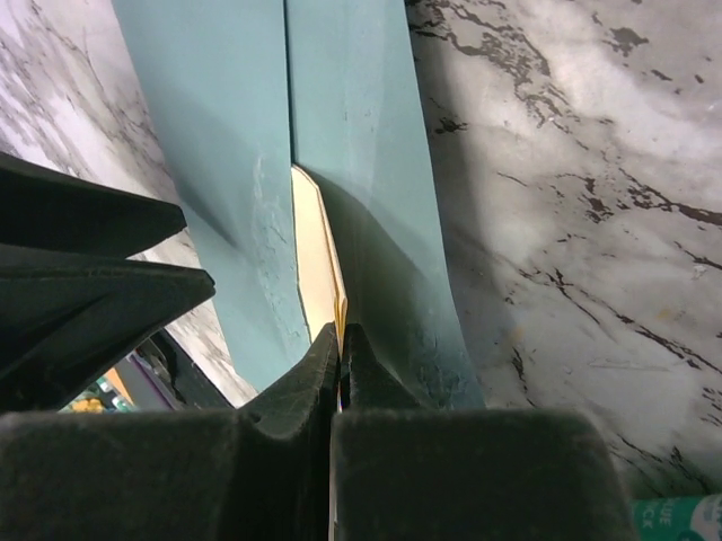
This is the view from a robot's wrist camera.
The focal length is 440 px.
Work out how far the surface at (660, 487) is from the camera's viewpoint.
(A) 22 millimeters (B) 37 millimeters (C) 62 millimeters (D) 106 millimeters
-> (D) 106 millimeters
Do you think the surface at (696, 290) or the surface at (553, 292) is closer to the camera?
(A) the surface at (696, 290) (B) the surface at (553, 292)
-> (A) the surface at (696, 290)
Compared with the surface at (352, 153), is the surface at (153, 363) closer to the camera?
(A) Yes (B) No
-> (B) No
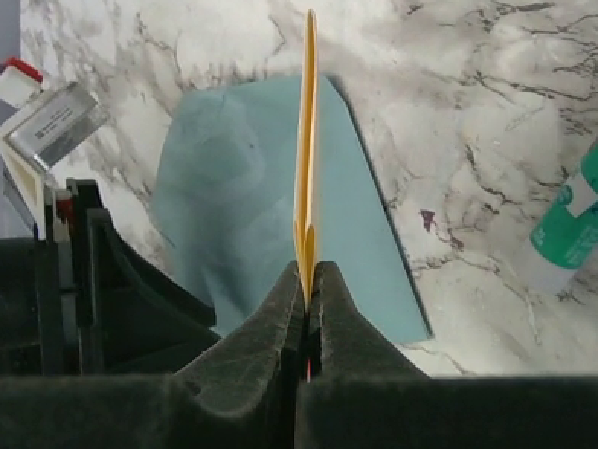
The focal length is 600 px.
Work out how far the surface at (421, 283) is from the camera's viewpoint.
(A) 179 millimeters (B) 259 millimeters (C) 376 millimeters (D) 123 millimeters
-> (B) 259 millimeters
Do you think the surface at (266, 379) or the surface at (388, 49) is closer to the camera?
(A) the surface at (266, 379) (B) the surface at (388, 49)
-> (A) the surface at (266, 379)
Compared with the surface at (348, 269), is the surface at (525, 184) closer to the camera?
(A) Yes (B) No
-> (A) Yes
